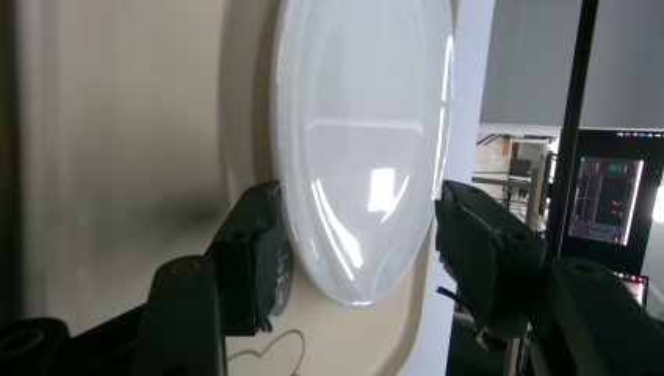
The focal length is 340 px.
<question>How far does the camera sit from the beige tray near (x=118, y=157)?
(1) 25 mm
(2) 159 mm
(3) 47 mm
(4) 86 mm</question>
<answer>(4) 86 mm</answer>
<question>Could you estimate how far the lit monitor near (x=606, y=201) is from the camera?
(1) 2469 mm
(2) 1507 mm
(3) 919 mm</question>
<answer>(2) 1507 mm</answer>
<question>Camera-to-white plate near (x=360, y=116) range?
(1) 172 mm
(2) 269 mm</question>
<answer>(1) 172 mm</answer>
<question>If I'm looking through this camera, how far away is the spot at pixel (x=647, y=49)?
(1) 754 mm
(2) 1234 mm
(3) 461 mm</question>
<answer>(2) 1234 mm</answer>
